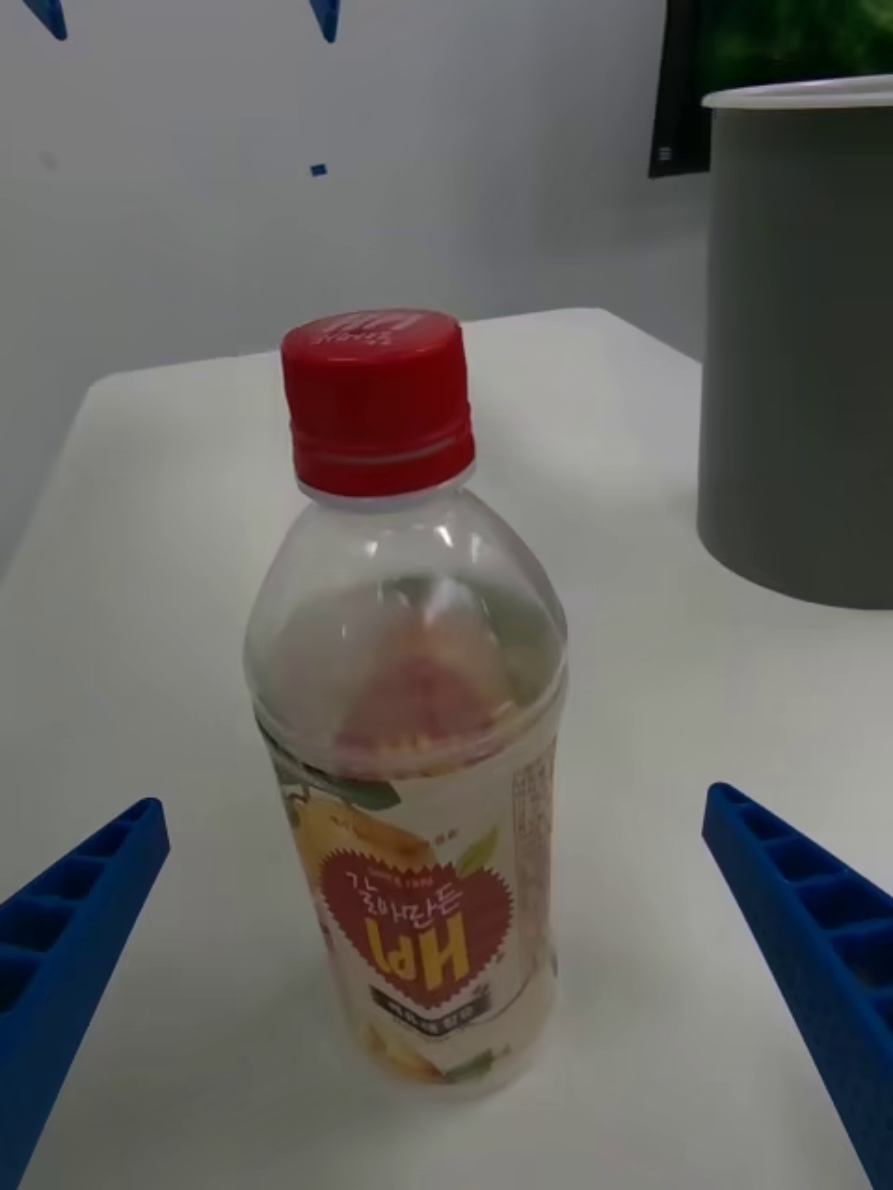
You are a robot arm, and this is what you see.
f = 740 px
Is the horizontal gap from the gray bin near x=799, y=374 to the left edge bigger than half the image width?
yes
If rows were numbered upward starting from the bottom edge, which of the bottle near x=408, y=683 or the red cap near x=371, y=402 would be in a higher-numbered row?
the red cap
If the photo were flipped upside down, which of the bottle near x=408, y=683 or the red cap near x=371, y=402 would end up nearer the bottom edge?
the red cap
